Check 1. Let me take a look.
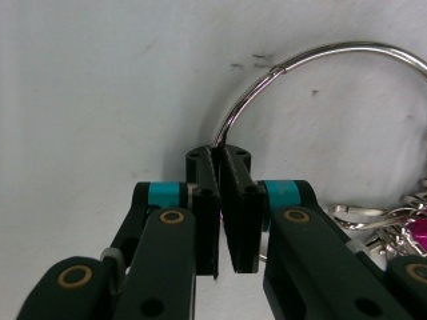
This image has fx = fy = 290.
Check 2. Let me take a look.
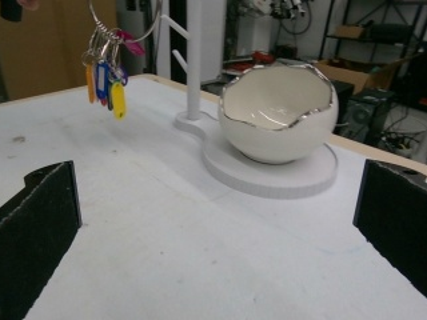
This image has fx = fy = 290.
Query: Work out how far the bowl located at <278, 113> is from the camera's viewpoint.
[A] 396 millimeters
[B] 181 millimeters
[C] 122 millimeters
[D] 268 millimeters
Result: A
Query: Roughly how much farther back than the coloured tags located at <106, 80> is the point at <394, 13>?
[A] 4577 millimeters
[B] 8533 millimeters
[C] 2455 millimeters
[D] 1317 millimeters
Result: C
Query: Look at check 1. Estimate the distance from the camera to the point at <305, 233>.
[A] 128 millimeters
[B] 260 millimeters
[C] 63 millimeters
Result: C
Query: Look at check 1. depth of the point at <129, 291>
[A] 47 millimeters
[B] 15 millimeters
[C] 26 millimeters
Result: A
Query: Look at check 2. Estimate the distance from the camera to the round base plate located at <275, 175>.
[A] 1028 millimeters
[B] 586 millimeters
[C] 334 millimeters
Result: C
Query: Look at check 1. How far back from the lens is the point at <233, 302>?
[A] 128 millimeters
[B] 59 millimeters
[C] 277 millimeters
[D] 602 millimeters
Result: A
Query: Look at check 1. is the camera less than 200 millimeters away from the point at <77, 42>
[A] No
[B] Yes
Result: B
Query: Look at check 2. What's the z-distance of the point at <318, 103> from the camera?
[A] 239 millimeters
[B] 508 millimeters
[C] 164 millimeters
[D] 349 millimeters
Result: D
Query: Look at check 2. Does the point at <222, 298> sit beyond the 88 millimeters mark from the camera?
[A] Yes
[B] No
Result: A
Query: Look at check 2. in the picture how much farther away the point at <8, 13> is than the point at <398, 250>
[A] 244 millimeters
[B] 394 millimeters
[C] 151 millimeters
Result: A
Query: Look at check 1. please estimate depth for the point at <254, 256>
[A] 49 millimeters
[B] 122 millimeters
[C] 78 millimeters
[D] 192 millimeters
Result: C
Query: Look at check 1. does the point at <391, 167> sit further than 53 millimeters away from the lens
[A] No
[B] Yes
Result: B
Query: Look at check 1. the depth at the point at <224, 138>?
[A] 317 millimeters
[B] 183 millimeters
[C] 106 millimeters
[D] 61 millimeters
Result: C
